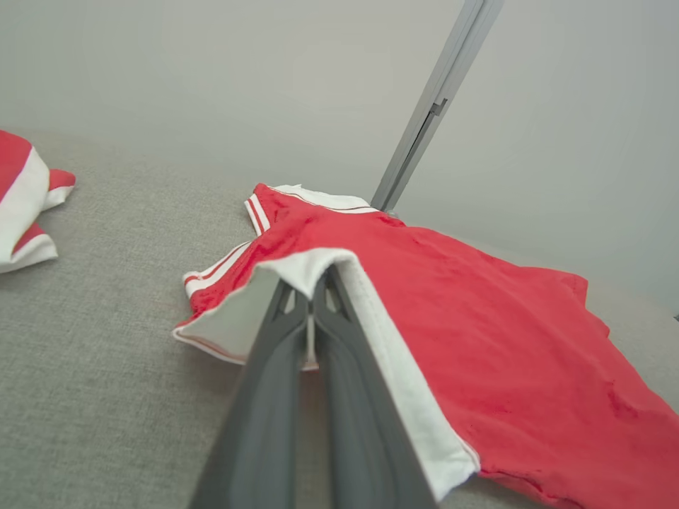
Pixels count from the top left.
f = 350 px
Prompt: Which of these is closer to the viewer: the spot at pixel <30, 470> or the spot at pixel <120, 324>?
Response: spot at pixel <30, 470>

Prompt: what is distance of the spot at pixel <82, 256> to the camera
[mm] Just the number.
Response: 231

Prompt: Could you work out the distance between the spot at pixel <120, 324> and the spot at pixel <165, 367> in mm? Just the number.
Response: 41

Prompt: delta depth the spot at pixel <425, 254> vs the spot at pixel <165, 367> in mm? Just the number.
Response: 205

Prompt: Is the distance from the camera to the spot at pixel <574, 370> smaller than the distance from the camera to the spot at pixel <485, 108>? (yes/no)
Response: Yes

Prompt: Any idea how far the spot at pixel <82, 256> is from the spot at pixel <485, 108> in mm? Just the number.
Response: 732

